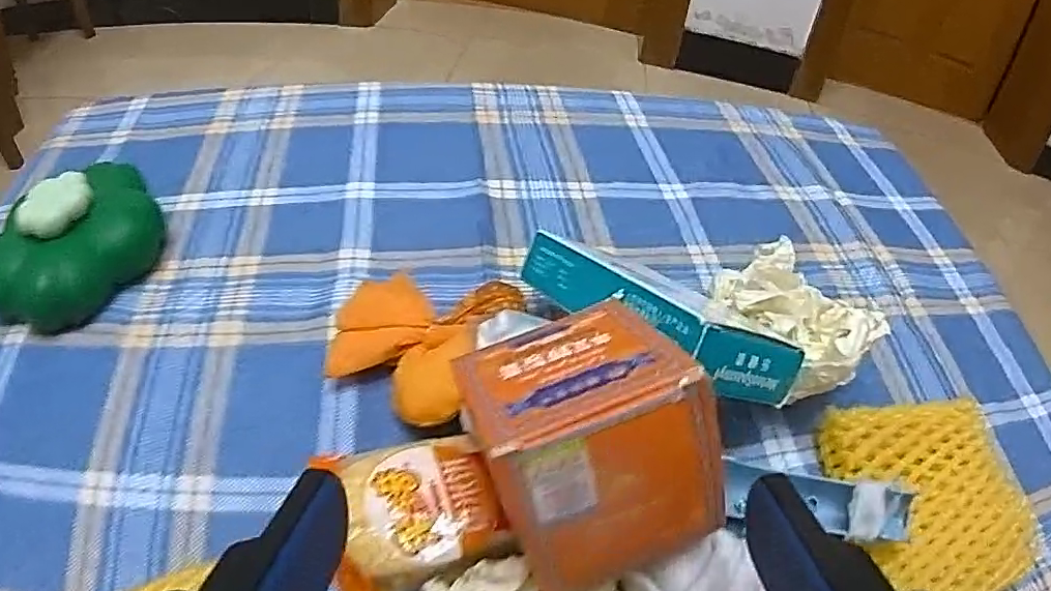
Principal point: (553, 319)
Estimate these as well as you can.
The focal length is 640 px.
Prompt: Determine the vector, in centimeters, from the camera's origin to the glossy green flower-shaped toy, with components along x right, y up, z forward.
Response: -19.3, 3.1, 21.1

